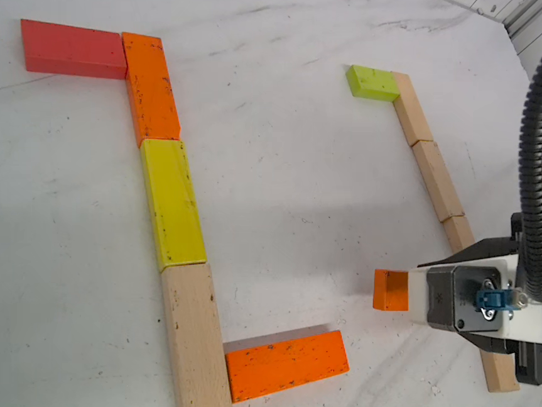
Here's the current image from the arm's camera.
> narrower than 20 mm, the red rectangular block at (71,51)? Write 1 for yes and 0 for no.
0
